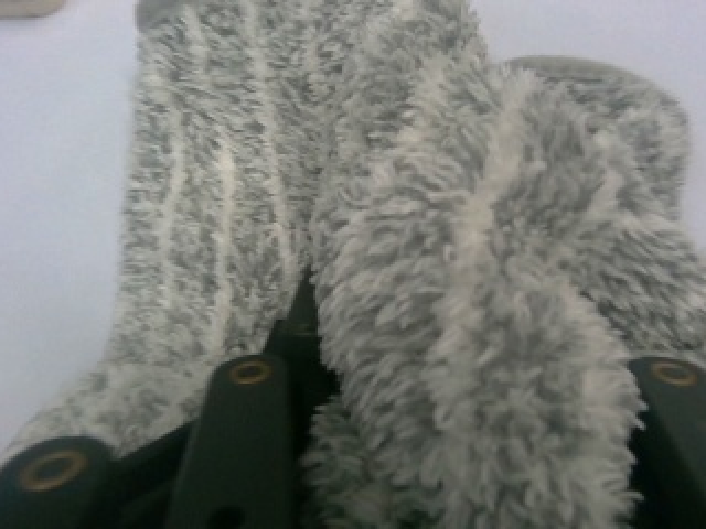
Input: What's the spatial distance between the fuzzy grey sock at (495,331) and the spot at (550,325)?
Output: I get 8 millimeters.
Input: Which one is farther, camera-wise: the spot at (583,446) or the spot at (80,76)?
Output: The spot at (80,76), by depth.
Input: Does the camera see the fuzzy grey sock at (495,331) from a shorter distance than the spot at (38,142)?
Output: Yes
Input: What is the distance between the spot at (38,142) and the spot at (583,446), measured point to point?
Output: Roughly 153 millimeters in a straight line.
